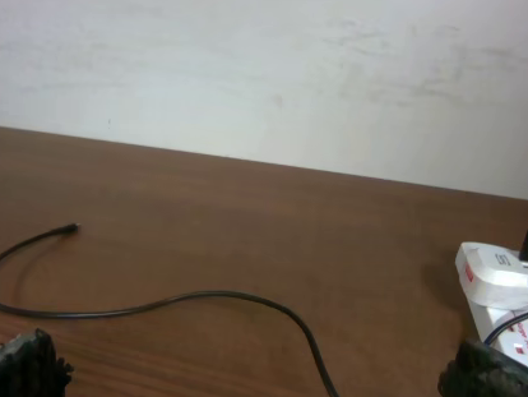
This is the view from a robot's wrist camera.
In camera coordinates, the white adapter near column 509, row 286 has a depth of 33 centimetres.
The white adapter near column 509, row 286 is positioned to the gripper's right.
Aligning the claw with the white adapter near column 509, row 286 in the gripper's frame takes 20 centimetres to the right and 12 centimetres down.
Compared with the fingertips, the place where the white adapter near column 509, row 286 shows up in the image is higher.
